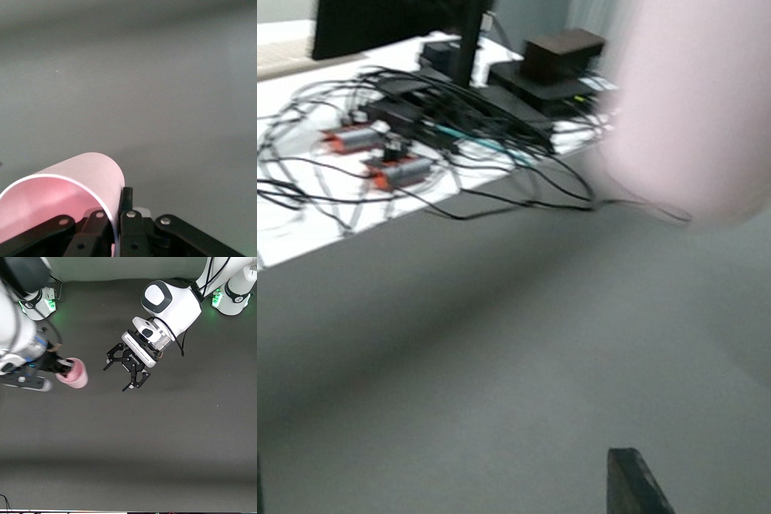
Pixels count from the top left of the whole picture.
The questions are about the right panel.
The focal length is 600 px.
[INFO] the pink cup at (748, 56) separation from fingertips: 5.6 in
